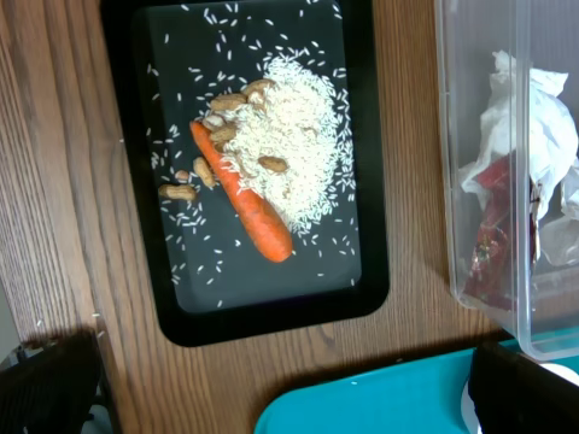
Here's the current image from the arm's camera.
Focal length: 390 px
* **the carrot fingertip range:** 8.6 inches
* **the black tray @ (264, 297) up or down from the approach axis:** down
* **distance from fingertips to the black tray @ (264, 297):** 10.0 inches
